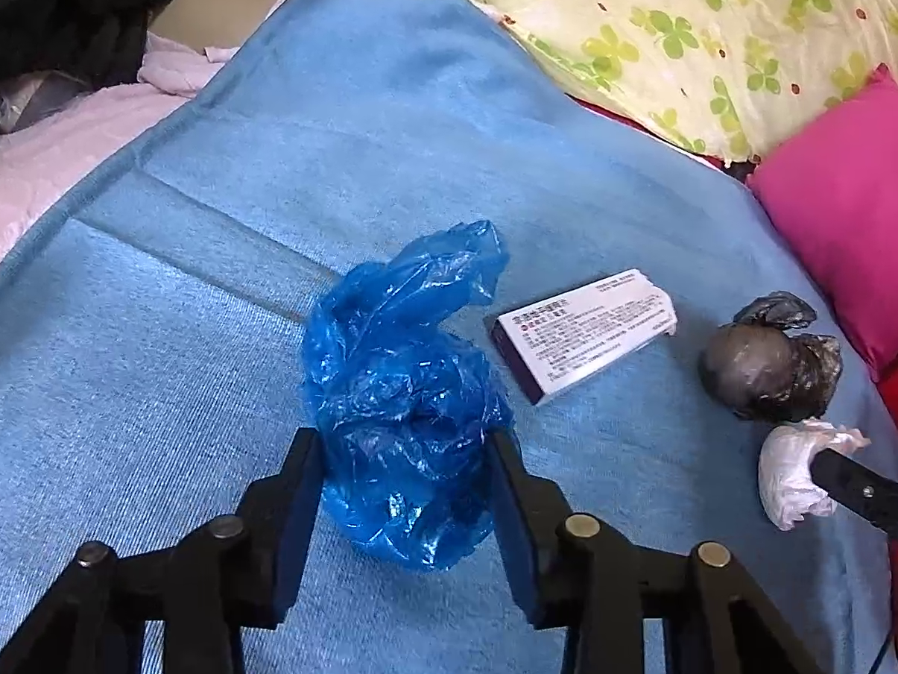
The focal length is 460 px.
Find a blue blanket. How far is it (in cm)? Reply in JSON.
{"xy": [138, 408], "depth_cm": 15.7}
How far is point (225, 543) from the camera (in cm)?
7.1
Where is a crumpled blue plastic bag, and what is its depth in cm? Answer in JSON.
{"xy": [407, 401], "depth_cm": 11.8}
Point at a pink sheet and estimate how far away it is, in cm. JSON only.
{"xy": [27, 185], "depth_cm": 23.2}
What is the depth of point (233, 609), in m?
0.062
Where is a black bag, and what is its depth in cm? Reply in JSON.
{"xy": [768, 360], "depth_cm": 18.6}
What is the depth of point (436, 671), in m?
0.119
